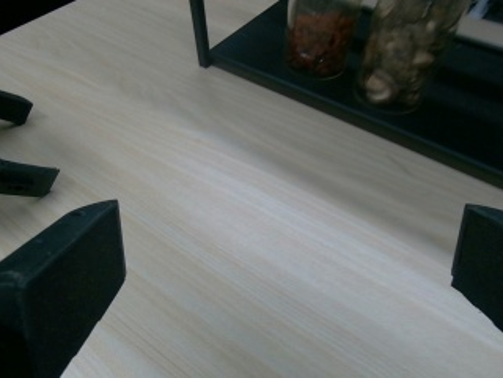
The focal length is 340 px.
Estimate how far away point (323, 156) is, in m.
0.292
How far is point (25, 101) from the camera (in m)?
0.300
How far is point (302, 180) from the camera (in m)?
0.276
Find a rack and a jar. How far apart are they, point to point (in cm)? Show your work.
Rack: pixel (497, 123), depth: about 30.1 cm
Jar: pixel (321, 21), depth: about 29.2 cm
Difference in the image plane: about 18.0 cm
Depth difference = 30.1 - 29.2 = 0.9 cm
Total distance = sqrt(difference in the image plane^2 + depth difference^2) = sqrt(18.0^2 + 0.9^2) = 18.0 cm
